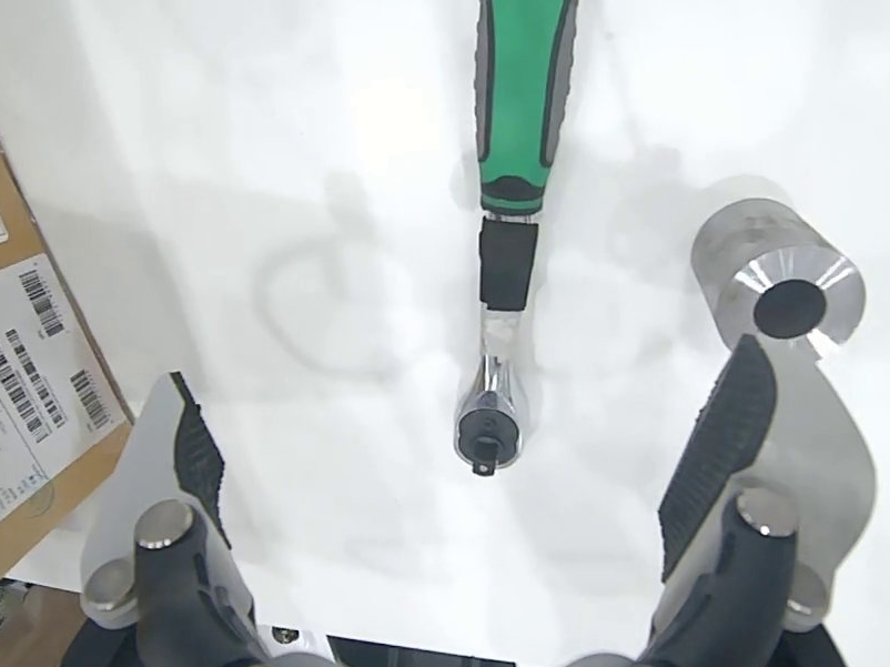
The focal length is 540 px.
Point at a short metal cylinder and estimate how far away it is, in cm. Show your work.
Location: (771, 276)
Edge pixels: (709, 306), (840, 253)
Apparent span = √((840 − 709)² + (306 − 253)²) = 141 px
Actual span ≈ 3.7 cm
Depth = focal length × actual span ÷ apparent span = 540 × 3.7 ÷ 141 = 14.2 cm
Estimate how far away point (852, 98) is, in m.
0.163
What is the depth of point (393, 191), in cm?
21.1
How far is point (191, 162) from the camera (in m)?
0.225
